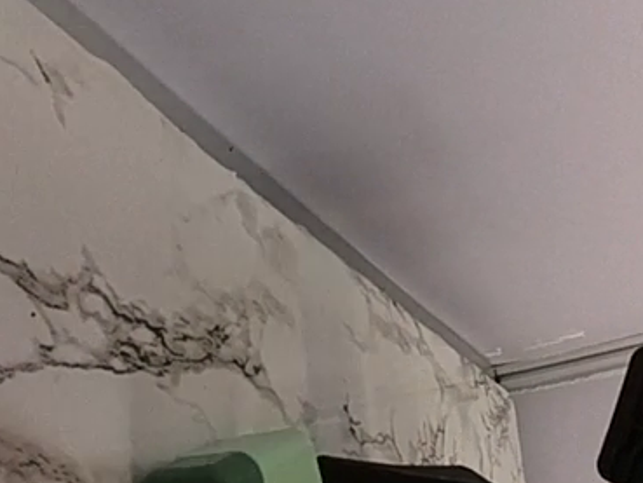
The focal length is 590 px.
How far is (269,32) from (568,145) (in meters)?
0.16

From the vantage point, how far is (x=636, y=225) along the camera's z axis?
0.35 metres

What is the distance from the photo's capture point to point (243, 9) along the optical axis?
181 mm

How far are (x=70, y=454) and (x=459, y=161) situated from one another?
0.22m

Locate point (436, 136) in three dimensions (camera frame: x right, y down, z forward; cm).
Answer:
(5.0, -4.6, 25.2)

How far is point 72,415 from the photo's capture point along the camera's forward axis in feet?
0.38

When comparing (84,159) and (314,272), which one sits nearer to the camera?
(84,159)

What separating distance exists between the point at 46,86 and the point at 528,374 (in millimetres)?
643

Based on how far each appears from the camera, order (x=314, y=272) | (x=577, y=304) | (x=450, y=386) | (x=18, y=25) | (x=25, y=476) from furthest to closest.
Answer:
1. (x=577, y=304)
2. (x=450, y=386)
3. (x=314, y=272)
4. (x=18, y=25)
5. (x=25, y=476)

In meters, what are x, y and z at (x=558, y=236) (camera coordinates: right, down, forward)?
(0.151, -0.004, 0.354)

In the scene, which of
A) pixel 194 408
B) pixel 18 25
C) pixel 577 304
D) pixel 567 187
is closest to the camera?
pixel 18 25

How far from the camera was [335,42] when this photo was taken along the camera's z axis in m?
0.20

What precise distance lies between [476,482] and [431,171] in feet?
0.48

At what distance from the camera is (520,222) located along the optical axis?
332 millimetres

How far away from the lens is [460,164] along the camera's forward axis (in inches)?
10.78

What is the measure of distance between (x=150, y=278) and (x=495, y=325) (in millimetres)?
415

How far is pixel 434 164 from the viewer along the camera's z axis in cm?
27.2

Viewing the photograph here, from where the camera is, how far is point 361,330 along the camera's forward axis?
0.28 m

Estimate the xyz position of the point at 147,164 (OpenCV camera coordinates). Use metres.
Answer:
(-0.050, -0.022, 0.163)

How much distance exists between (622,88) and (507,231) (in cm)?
13.4

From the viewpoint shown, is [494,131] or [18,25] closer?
[18,25]

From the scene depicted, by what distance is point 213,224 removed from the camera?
0.610 feet

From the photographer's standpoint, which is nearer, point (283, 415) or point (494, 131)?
point (283, 415)
